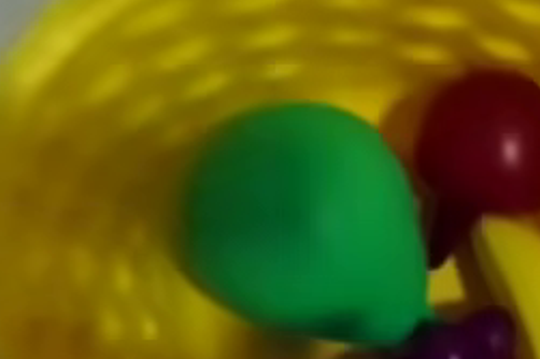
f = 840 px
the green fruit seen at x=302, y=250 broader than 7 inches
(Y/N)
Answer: N.
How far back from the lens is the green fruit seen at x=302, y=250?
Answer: 0.232 meters.
